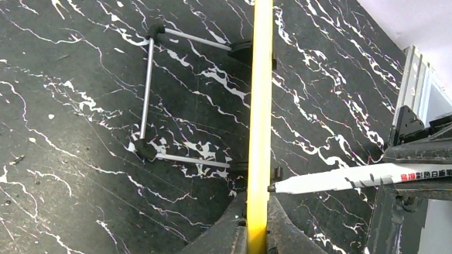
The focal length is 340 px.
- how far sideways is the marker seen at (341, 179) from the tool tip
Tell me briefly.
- Close to 39 mm to the right.
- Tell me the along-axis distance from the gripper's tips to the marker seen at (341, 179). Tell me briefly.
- About 10 mm, forward only.
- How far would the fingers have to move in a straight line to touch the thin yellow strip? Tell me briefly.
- I'd put it at 67 mm.
